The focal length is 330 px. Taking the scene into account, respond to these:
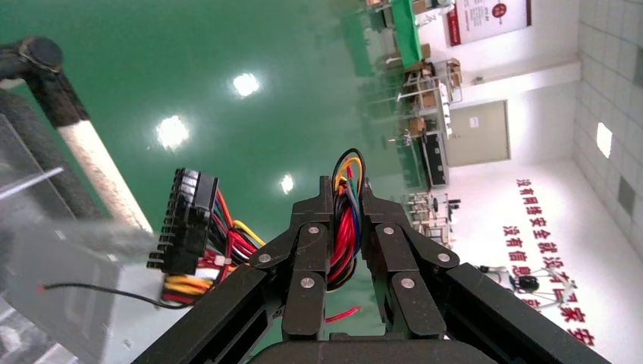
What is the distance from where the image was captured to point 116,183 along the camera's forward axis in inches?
13.76

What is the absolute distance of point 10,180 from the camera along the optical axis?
32.3 cm

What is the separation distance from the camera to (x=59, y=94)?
30.8 cm

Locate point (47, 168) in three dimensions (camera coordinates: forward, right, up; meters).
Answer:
(0.351, -0.297, 0.018)

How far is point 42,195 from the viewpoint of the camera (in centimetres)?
34.5

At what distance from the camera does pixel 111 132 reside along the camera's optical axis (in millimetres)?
1211

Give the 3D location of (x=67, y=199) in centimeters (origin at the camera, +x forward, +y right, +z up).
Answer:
(36.4, -28.5, -1.5)

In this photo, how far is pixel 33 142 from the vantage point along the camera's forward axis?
1.126ft

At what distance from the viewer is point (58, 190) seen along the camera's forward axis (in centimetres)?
35.8

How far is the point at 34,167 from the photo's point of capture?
341 millimetres

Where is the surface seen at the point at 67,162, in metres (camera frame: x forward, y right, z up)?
(0.367, -0.288, 0.026)

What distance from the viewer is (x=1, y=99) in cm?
32.2
